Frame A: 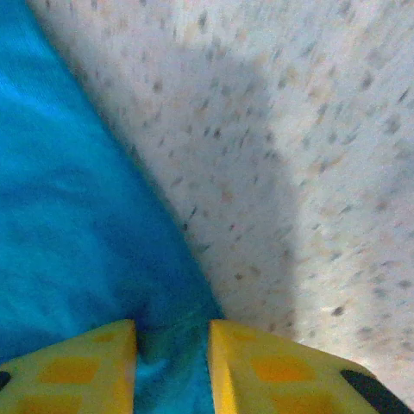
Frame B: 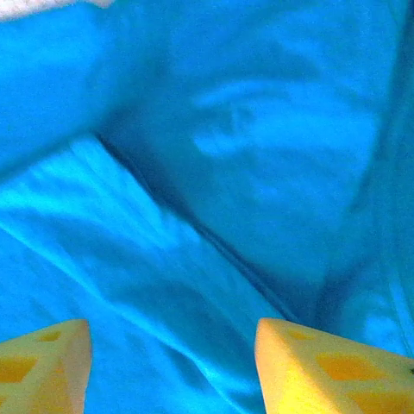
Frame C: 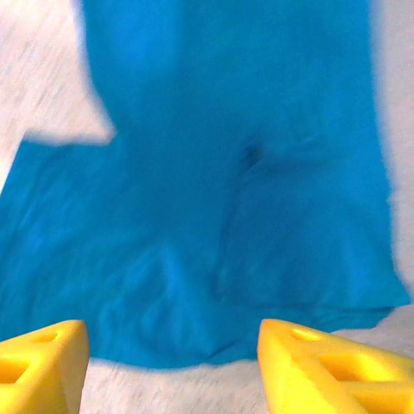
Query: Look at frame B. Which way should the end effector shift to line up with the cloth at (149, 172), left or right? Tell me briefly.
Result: Easy: left.
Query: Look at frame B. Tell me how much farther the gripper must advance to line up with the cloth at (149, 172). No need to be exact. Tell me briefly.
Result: 9 centimeters or so.
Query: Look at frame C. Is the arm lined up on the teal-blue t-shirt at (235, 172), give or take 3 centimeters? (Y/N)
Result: N
